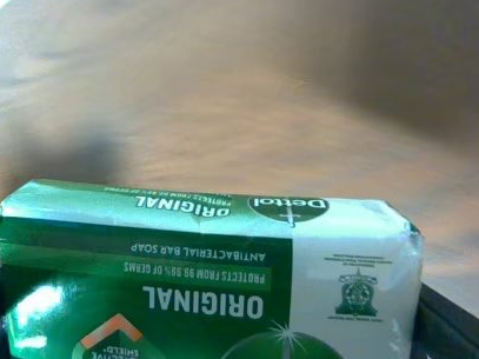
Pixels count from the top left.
Operator: Give the two-axis move, ignoring depth, that centers the gripper on the green soap bar near (212, 274). Roughly is fine. Use a full sentence.
Robot: In the wrist camera view, aligning the jaws with the green soap bar near (212, 274) takes a move of 3 millimetres right and 21 millimetres up.
Operator: How far does the green soap bar near (212, 274) lie from the point of view of this shot? Roughly is fine. Use a full sentence.
Robot: Seen from the camera, the green soap bar near (212, 274) lies at a depth of 72 millimetres.
